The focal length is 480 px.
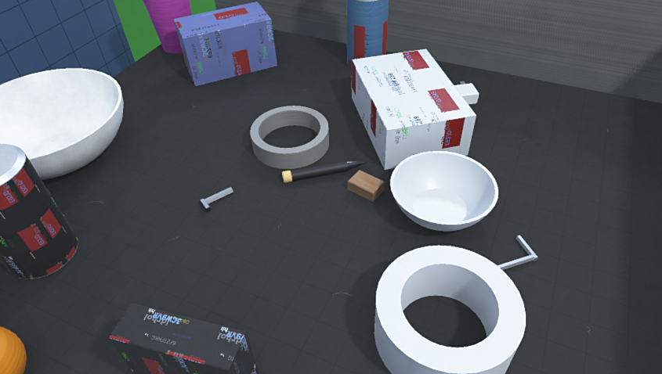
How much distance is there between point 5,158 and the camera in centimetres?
41.1

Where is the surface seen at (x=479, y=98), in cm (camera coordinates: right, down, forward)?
(20.4, -12.3, 66.4)

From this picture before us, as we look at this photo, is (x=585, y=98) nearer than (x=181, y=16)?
Yes

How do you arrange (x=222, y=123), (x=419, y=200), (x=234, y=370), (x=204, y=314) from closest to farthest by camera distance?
(x=234, y=370), (x=204, y=314), (x=419, y=200), (x=222, y=123)

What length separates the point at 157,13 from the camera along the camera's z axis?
2.399ft

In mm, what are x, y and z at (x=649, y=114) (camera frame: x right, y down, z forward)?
(412, -94, 624)

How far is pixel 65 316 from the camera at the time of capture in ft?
1.437

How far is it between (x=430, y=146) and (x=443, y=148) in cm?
1.7

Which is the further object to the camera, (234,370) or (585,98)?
(585,98)

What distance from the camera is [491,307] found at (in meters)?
0.394

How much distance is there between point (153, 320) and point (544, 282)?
1.117 ft

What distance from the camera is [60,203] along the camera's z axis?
0.544 m

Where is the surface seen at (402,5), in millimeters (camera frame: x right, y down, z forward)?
(114, -291, 769)

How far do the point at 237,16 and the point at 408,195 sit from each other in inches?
14.98

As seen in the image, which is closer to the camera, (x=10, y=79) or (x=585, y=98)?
(x=585, y=98)

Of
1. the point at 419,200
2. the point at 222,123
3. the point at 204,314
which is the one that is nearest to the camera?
the point at 204,314

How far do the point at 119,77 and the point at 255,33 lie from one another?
225mm

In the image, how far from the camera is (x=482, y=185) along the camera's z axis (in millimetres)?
507

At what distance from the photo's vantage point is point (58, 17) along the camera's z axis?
873 millimetres

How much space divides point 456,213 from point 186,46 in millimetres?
429

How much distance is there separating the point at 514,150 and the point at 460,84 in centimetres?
14.2

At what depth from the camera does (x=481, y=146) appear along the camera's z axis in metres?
0.589

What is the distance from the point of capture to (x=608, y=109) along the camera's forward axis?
2.085 ft
